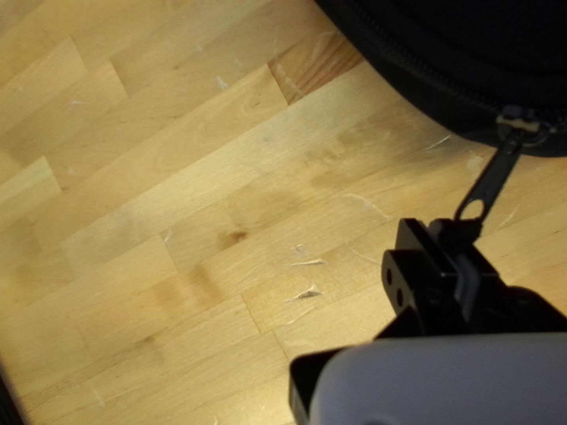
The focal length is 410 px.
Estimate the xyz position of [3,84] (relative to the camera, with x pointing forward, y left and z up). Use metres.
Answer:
(0.273, 0.190, 0.087)

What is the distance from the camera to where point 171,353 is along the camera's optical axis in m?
0.26

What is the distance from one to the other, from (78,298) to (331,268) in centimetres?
17.3

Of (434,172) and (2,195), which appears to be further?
(2,195)

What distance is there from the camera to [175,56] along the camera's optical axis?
0.811 feet

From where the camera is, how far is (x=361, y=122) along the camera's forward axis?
0.23m

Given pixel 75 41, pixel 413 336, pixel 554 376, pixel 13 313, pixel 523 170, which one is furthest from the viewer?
pixel 13 313

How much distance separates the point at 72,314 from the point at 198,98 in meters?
0.17

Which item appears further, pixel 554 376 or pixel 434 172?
pixel 434 172

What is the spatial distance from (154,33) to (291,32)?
8.4cm

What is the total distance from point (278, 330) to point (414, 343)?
0.575 ft

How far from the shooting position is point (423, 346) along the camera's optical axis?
80 mm

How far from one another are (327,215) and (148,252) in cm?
11.7

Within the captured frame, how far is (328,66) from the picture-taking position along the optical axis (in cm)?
23.0

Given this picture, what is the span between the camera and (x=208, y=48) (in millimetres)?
243

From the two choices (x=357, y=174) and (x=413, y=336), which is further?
(x=357, y=174)

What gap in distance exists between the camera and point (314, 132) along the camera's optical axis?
0.770 feet

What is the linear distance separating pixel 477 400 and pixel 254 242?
0.604ft

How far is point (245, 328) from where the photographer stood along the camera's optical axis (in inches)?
9.93

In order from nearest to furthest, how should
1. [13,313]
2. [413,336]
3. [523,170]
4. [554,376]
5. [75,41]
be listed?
1. [554,376]
2. [413,336]
3. [523,170]
4. [75,41]
5. [13,313]

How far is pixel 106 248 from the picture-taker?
0.27 meters

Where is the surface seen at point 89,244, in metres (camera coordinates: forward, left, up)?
(0.269, 0.129, -0.021)

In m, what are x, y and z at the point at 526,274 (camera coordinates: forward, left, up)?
(0.219, -0.125, -0.032)
